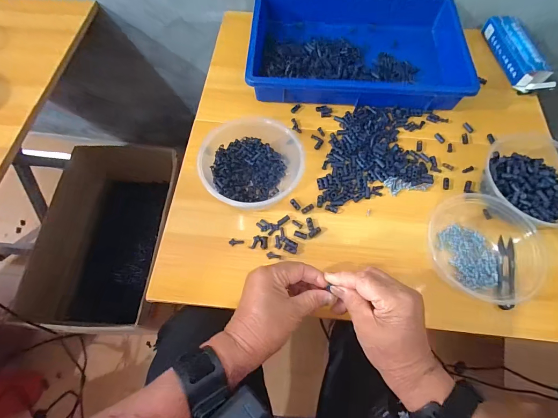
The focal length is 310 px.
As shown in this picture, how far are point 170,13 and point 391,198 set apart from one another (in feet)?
2.021

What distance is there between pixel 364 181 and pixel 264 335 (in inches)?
10.98

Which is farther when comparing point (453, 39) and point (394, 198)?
point (453, 39)

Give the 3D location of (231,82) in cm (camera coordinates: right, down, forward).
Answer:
(-8.9, -23.7, 57.6)

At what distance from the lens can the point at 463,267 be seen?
410 mm

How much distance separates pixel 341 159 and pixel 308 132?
74 millimetres

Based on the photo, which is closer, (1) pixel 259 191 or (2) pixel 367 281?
(2) pixel 367 281

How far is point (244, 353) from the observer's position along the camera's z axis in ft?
0.932

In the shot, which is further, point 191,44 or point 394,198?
point 191,44

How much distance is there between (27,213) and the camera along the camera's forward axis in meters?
1.012

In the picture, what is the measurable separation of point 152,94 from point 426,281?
1.111m

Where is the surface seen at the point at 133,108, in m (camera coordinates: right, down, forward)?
(-0.537, -0.371, 1.134)

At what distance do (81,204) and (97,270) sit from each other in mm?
284

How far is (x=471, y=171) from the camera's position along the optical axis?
1.571 feet

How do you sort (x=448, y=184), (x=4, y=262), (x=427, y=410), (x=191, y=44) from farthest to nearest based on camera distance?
(x=4, y=262) → (x=191, y=44) → (x=448, y=184) → (x=427, y=410)

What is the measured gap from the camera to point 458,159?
0.491 m

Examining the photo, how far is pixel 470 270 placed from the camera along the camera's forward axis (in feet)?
1.337

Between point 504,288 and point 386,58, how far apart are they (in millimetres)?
432

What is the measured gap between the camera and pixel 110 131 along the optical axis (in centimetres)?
113.6

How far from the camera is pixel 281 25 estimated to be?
59.6 centimetres

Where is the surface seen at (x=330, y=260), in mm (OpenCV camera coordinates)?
(71, 70, 421)

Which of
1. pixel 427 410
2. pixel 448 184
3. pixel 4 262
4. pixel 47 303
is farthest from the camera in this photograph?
pixel 4 262

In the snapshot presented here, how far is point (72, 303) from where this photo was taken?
0.960m
